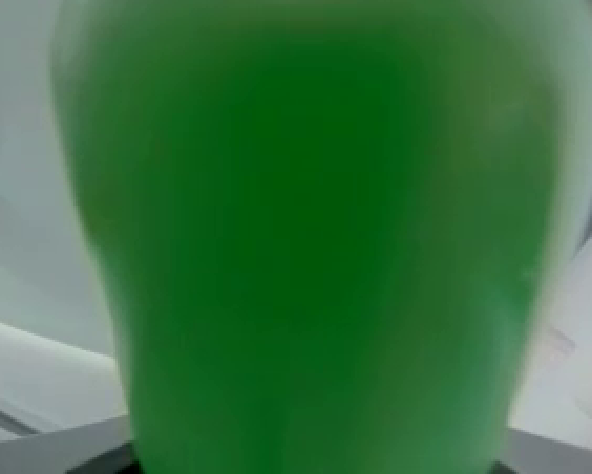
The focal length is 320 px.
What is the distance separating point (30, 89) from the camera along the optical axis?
0.223 metres

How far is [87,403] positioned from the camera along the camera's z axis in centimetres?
59.4

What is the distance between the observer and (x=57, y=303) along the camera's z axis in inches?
19.17

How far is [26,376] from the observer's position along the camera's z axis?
624mm

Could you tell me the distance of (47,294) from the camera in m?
0.474

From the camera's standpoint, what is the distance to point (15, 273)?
1.479 ft

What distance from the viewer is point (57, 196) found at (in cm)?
30.7

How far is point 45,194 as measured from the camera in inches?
12.12
